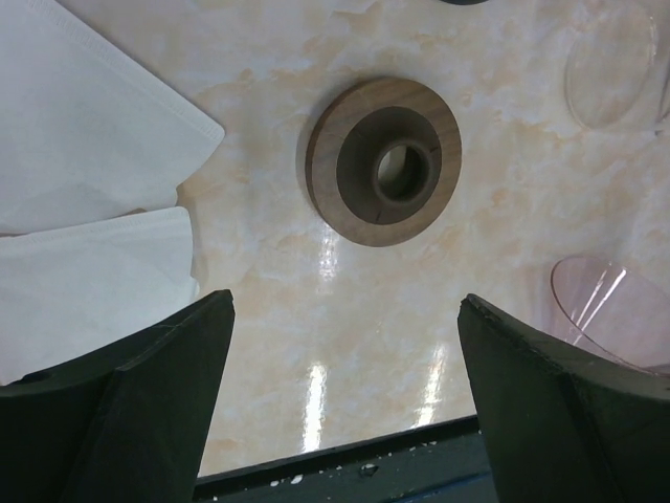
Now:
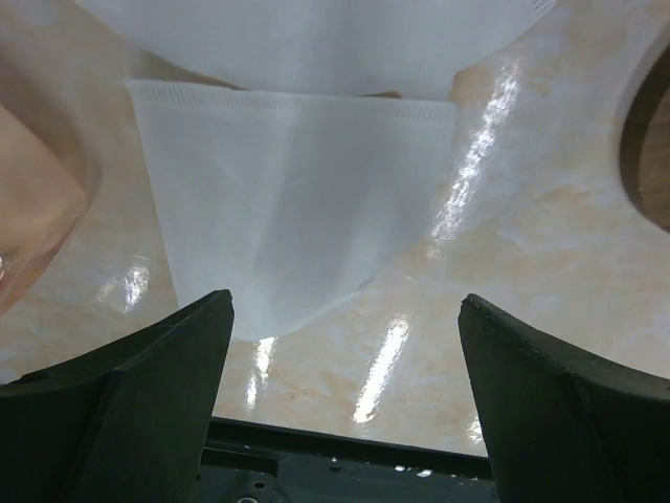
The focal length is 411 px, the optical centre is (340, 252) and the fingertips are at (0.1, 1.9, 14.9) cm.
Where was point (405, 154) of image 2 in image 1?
[166, 244]
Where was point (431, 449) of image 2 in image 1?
[295, 455]
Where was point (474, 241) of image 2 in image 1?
[247, 286]
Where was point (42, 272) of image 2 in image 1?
out of view
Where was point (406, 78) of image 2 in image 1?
[143, 197]
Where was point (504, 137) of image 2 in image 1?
[232, 214]
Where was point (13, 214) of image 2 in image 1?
out of view
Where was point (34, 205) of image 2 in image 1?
out of view
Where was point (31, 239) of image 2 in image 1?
out of view
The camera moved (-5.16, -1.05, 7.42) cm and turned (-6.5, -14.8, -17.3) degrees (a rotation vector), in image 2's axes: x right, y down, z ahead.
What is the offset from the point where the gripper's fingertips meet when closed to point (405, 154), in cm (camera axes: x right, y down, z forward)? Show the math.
In image 1: (166, 244)
Lens distortion: small
Without the rotation = (166, 244) rotated by (6.5, 14.8, 17.3) degrees = (294, 166)
Shift in x = 294 - 405 = -111 px
Pixels from centre = 294 - 340 = -46 px
Depth = (focal length * move right - pixels from centre * move ahead) / shift = (411 * (-5.16) - (-46) * 7.42) / (-111) = (-2120.76 - (-341.32)) / (-111) = -1779.44 / (-111) = 16.0 cm
Right of the camera = (x - centre x) * depth / focal length = (405 - 340) * 16.0 / 411 = 2.5 cm
Down from the camera = (y - centre y) * depth / focal length = (154 - 252) * 16.0 / 411 = -3.8 cm
Offset = (right, down, depth) - fingertips = (2.5, -3.8, 16.0) - (0.1, 1.9, 14.9) = (2.4, -5.7, 1.1) cm
Between the fingers? no
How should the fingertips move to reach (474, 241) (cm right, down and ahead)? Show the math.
In image 1: (247, 286)
Lens distortion: small
Without the rotation = (247, 286) rotated by (6.5, 14.8, 17.3) degrees = (354, 227)
Shift in x = 354 - 474 = -120 px
Pixels from centre = 354 - 340 = 14 px
Depth = (focal length * move right - pixels from centre * move ahead) / shift = (411 * (-5.16) - 14 * 7.42) / (-120) = (-2120.76 - 103.88) / (-120) = -2224.64 / (-120) = 18.5 cm
Right of the camera = (x - centre x) * depth / focal length = (474 - 340) * 18.5 / 411 = 6.0 cm
Down from the camera = (y - centre y) * depth / focal length = (241 - 252) * 18.5 / 411 = -0.5 cm
Offset = (right, down, depth) - fingertips = (6.0, -0.5, 18.5) - (0.1, 1.9, 14.9) = (5.9, -2.4, 3.6) cm
Between the fingers? no
